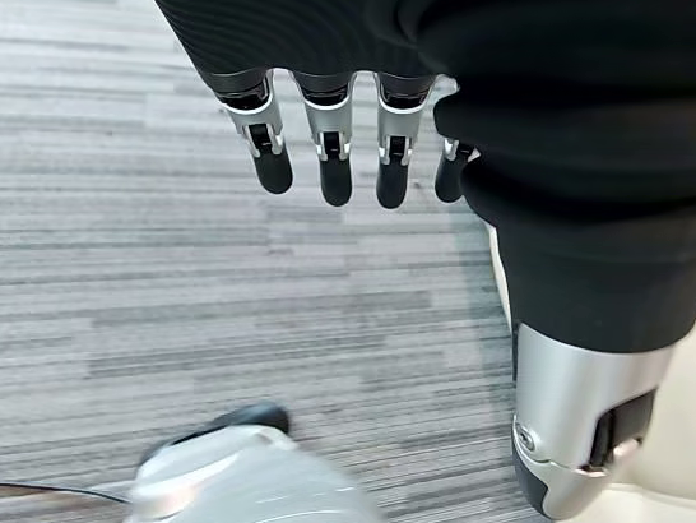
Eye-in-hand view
I'm trying to figure out how much farther back point column 175, row 436 is than point column 241, row 86. Any idea? No need to be exact. Spell it out.
four hundred millimetres
Point column 593, row 153 is how far from point column 505, row 157? No need to be exact. Spell it out.
fourteen millimetres
Verify: point column 358, row 277 has smaller depth from the camera than point column 570, row 221. Yes or no?
no
please estimate depth for point column 269, row 220
No need to be exact. Spell it out.
six hundred sixty-seven millimetres
quick q: point column 593, row 153 under 26 millimetres from the cam? Yes or no?
no
How far away from the viewer does point column 505, row 157 sit? No need to be exact. Spell it out.
sixty-one millimetres
